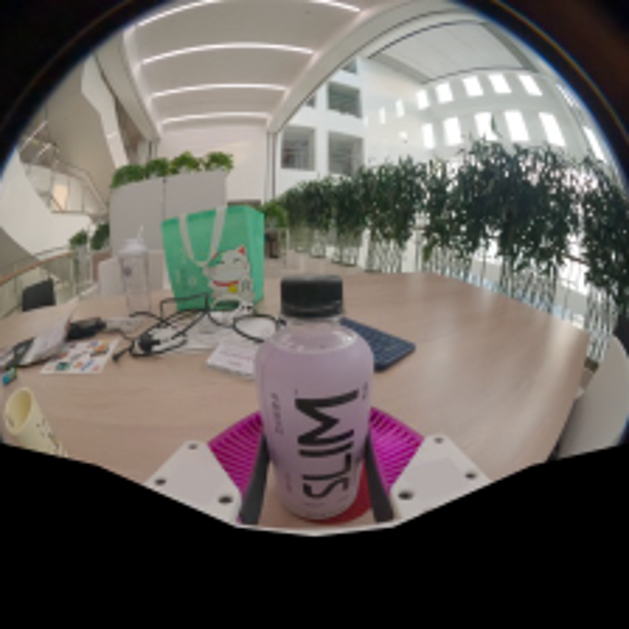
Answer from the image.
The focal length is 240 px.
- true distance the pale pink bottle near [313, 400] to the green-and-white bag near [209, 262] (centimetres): 55
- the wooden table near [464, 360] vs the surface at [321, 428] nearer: surface at [321, 428]
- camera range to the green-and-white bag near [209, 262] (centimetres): 55
